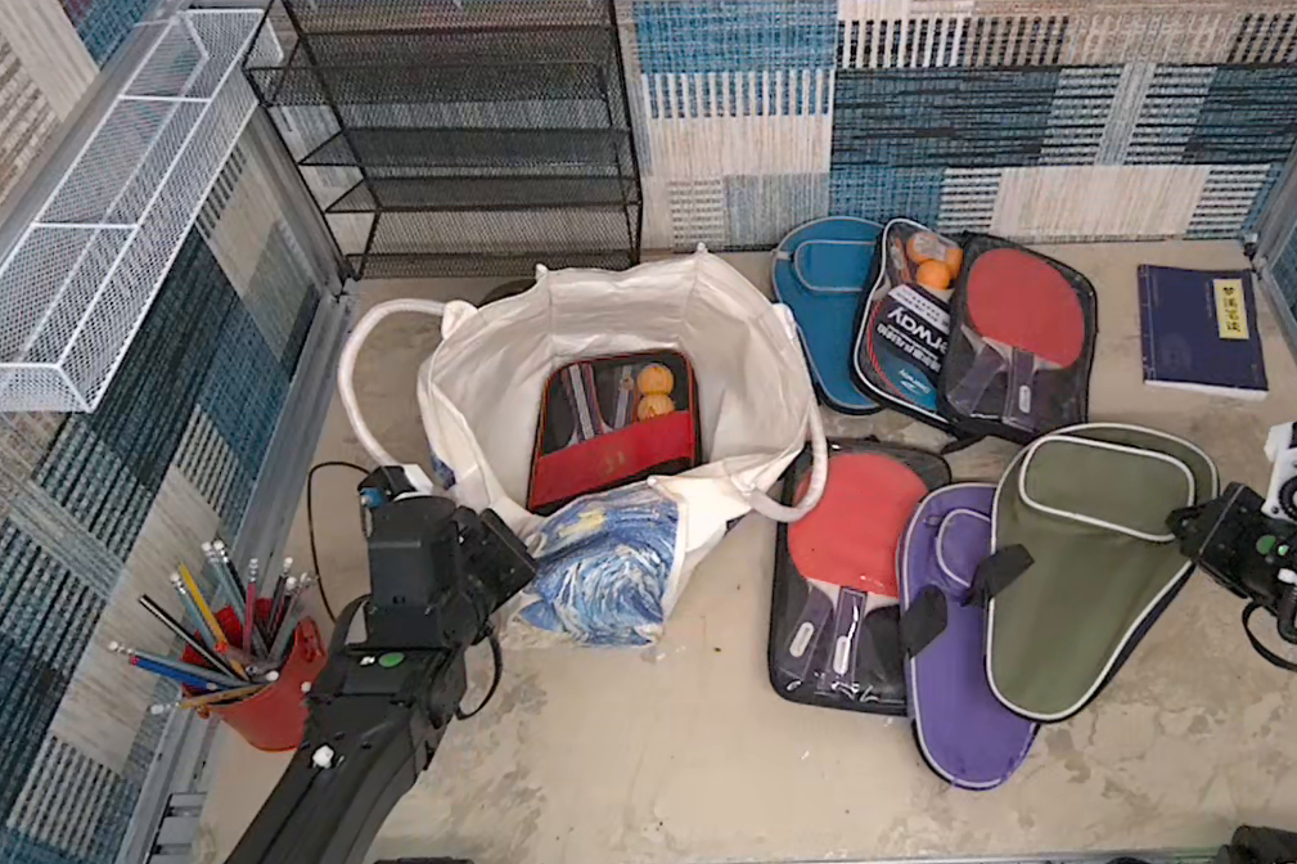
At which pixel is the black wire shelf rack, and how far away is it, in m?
(463, 125), 1.111 m
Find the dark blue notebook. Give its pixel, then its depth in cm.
(1202, 328), 113.8 cm
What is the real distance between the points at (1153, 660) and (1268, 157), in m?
0.63
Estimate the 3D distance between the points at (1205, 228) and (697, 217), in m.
0.65
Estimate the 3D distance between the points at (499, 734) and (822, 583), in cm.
31.9
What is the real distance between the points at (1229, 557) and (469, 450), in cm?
61.7
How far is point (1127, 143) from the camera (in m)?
1.16
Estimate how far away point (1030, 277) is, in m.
1.16
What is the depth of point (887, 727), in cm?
86.6
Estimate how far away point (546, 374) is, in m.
1.09
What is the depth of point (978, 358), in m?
1.07
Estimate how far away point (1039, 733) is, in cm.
85.3
